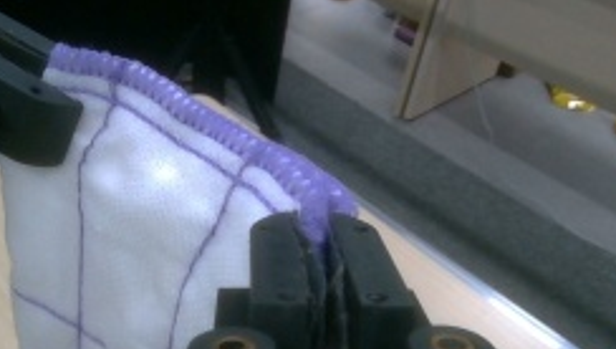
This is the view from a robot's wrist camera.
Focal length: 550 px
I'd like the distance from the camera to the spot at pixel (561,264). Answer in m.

Its depth is about 1.483 m.

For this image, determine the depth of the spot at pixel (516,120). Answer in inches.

The depth is 79.0 in.

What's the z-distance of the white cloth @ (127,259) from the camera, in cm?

Depth: 15.3 cm.

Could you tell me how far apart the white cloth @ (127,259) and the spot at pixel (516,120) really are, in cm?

Approximately 201.9 cm.

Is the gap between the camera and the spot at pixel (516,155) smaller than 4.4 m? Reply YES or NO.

YES

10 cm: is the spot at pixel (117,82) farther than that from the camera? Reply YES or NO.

YES

